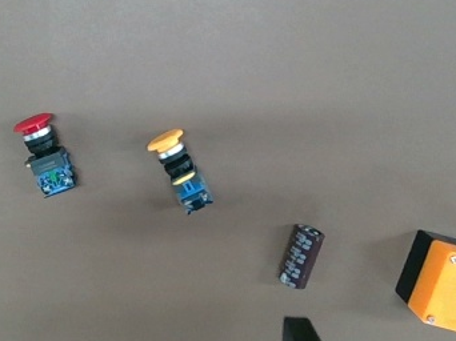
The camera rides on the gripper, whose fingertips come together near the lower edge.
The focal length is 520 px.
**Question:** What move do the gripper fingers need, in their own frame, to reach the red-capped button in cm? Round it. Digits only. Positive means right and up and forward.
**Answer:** [-12, 4, 34]

